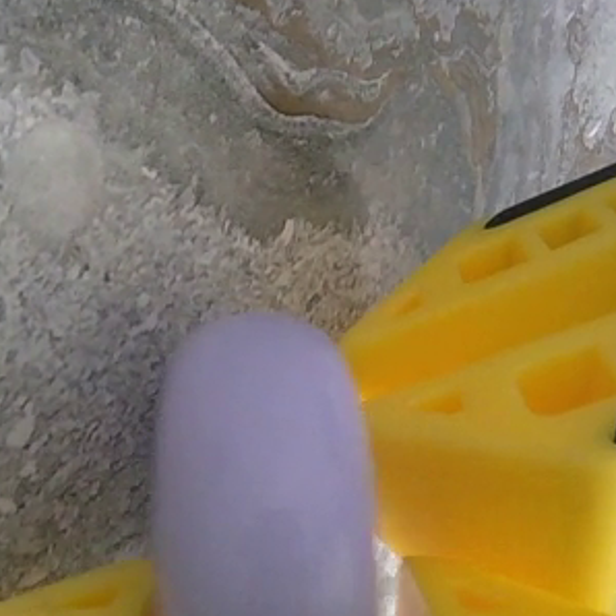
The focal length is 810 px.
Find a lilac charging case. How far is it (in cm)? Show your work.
Position in the image: (263, 524)
Opposite edges: (154, 562), (374, 545)
Size in the image = √((374 - 154)² + (562 - 545)²) = 221 px
Physical size ≈ 1.9 cm
Depth = focal length × physical size / size in the image = 810 × 1.9 / 221 = 7.0 cm
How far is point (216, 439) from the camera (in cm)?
6.9
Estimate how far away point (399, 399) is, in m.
0.099
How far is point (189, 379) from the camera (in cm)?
7.6
